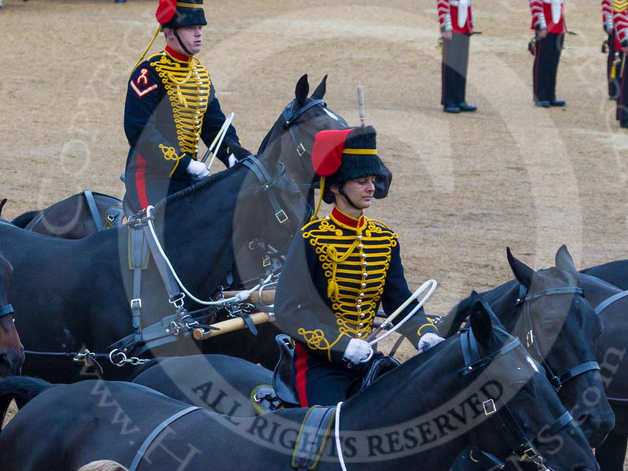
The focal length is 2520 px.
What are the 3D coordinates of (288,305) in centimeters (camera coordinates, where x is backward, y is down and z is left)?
(-846, 23, 9)

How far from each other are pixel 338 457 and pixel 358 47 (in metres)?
28.5

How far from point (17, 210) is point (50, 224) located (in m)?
6.13

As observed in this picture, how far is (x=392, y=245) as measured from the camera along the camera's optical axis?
8.78 meters

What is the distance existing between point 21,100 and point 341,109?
3591 mm

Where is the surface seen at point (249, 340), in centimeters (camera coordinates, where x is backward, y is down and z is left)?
(-1207, 50, 31)

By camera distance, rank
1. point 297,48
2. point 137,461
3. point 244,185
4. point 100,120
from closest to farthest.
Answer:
point 137,461
point 244,185
point 100,120
point 297,48

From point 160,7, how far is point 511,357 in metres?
6.38

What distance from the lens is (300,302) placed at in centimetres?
849

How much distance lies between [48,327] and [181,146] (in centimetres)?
173

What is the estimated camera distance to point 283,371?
8.62 metres

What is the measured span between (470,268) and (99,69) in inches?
561

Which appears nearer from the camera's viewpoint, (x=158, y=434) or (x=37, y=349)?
(x=158, y=434)

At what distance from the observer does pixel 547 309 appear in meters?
8.54

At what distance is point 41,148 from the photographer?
2438cm

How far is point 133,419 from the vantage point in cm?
811

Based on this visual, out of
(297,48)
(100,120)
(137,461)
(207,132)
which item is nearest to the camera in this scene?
(137,461)

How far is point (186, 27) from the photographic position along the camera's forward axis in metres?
12.7

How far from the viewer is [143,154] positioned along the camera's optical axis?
40.8 feet

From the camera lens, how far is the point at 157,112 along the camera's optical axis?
12.6 m

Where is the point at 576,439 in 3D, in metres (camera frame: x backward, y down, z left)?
(-6.98, 0.57, -0.73)

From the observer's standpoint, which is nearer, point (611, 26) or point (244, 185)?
point (244, 185)

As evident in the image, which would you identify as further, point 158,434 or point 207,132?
point 207,132
